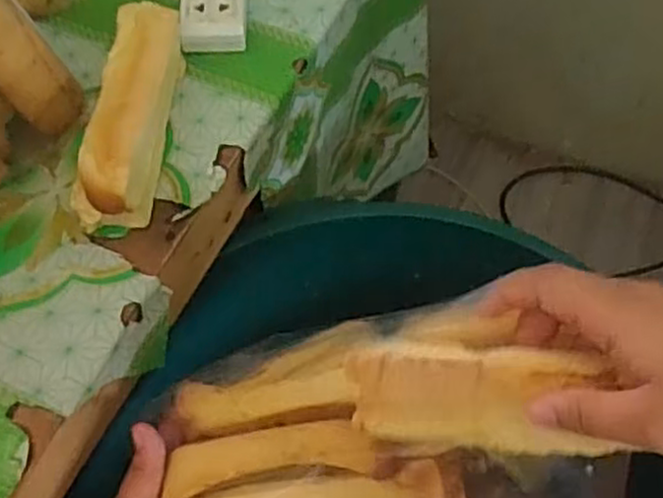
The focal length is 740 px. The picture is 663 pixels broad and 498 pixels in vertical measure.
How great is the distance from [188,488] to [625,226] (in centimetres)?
90.4

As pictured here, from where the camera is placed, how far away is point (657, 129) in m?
1.089

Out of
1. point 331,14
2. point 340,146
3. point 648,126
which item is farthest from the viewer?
point 648,126

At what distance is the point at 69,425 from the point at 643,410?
28.4cm

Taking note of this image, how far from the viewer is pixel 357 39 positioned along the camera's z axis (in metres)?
0.589

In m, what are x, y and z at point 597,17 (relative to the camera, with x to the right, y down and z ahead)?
(0.381, -0.331, 1.049)

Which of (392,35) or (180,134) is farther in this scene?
(392,35)

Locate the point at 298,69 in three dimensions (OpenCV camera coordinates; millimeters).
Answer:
(-22, -122, 504)

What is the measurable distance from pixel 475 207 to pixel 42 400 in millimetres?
854

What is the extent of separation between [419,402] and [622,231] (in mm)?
898

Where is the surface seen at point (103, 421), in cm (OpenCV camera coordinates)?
(-13.5, 10.2, 44.2)

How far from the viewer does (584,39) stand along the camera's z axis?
1076 millimetres

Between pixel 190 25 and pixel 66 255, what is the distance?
0.176m

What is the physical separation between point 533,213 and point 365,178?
0.452m

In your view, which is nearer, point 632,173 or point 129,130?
point 129,130

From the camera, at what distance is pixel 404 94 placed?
0.741 m

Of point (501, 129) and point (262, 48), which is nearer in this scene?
point (262, 48)

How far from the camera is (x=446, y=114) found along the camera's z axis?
4.047 ft

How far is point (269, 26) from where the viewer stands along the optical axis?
0.519 m

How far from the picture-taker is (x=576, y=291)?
11.54 inches

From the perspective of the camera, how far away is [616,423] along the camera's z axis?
0.908 ft

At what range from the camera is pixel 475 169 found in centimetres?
119.3

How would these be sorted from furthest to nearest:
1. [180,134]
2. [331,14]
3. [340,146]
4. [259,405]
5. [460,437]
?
1. [340,146]
2. [331,14]
3. [180,134]
4. [259,405]
5. [460,437]
